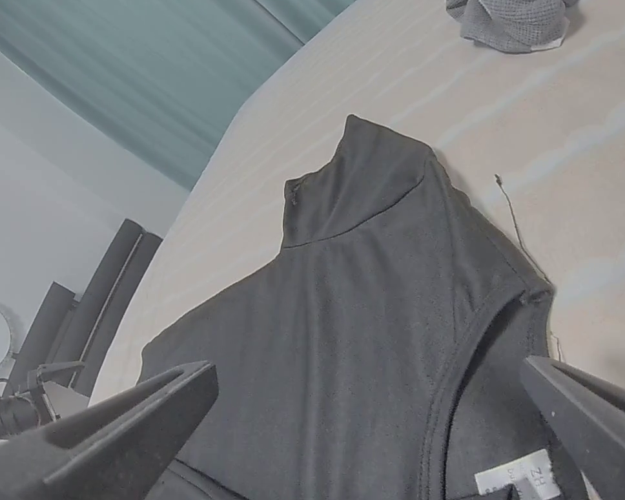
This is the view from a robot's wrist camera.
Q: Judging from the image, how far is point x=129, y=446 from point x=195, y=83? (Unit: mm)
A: 2090
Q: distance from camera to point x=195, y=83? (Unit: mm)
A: 1778
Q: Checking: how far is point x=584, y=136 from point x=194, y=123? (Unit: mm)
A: 2248
